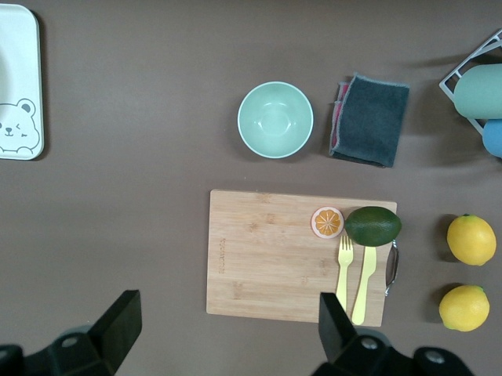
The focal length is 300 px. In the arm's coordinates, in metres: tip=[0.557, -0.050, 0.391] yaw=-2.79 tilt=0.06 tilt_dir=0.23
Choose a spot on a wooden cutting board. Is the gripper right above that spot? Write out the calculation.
Wooden cutting board: at (259, 255)
Spot straight below the gripper: (258, 199)
Offset right in the image ≈ 0.000 m
Offset up in the image ≈ -0.103 m
Image right, in the arm's axes = (cos(yaw), sin(yaw)) = (cos(-2.79), sin(-2.79)) = (-0.939, -0.344)
Image up, in the arm's axes = (-sin(yaw), cos(yaw)) = (0.344, -0.939)
Move = offset right × image right + offset up × image up = 0.000 × (-0.939, -0.344) + (-0.103) × (0.344, -0.939) = (-0.035, 0.097) m
Goal = tip + move = (0.557, -0.050) + (-0.035, 0.097) = (0.522, 0.047) m
Distance to move = √((-0.035)² + 0.097²) = 0.103 m
Lined up (within 0.02 m)? 0.103 ≥ 0.02, so no
